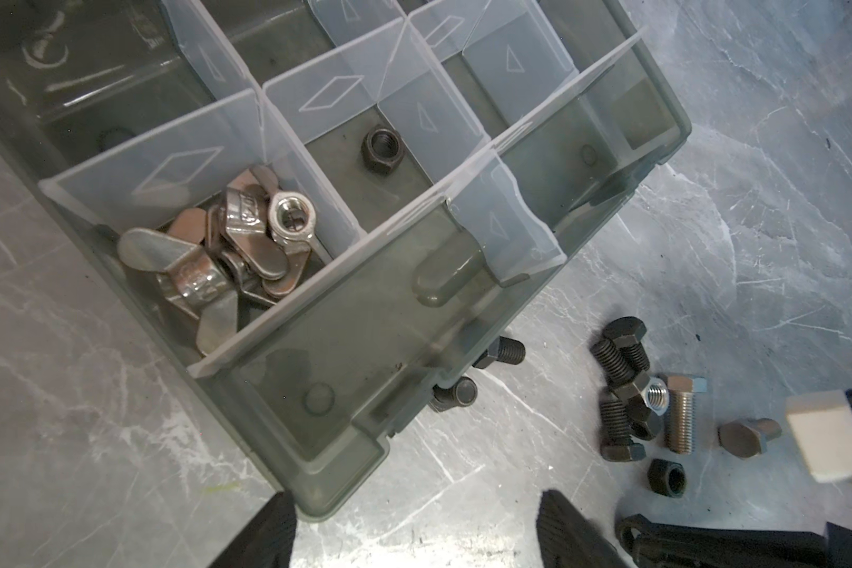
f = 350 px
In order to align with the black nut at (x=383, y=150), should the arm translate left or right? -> Left
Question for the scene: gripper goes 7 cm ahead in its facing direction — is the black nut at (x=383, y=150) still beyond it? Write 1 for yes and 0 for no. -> 1
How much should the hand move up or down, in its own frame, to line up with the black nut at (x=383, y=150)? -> 7.3 cm up
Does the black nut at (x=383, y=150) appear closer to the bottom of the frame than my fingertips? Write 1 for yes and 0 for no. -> 0
